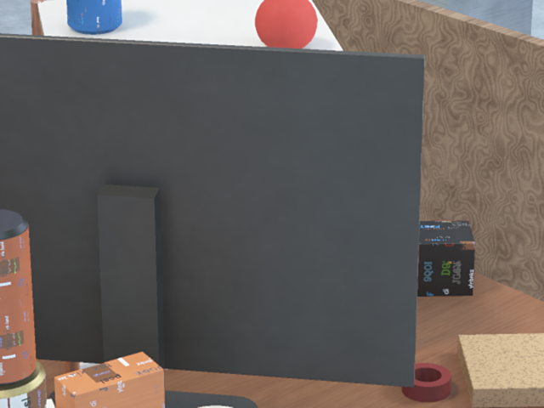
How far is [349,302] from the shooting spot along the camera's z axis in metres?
1.867

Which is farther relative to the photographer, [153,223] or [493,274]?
[493,274]

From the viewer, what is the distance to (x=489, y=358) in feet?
6.809

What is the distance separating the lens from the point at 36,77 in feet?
5.983

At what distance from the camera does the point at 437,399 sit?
2.036 m

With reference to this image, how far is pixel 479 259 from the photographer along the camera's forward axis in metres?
2.647

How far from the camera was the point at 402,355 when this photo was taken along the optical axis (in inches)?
74.06

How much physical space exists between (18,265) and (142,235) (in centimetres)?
34.2

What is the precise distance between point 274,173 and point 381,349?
0.206 meters

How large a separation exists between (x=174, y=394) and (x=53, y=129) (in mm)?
345

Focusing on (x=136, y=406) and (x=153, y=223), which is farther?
(x=153, y=223)

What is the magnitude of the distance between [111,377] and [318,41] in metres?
0.610

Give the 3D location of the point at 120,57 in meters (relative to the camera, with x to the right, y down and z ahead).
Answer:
(-0.140, -0.136, 1.802)

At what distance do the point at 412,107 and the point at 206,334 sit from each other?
31.7 cm

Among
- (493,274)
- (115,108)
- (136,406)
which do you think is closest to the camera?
(136,406)

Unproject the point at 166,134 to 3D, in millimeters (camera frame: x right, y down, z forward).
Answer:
(-99, -65, 1826)

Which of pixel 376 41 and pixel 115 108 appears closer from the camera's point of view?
pixel 115 108

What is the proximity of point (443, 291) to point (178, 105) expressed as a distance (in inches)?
22.20

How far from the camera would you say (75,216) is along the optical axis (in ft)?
6.154

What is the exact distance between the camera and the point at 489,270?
8.658ft

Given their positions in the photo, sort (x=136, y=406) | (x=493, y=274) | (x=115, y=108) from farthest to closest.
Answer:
(x=493, y=274)
(x=115, y=108)
(x=136, y=406)

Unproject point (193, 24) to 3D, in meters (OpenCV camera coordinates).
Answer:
(-0.089, -0.204, 2.207)

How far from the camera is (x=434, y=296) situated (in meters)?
2.262
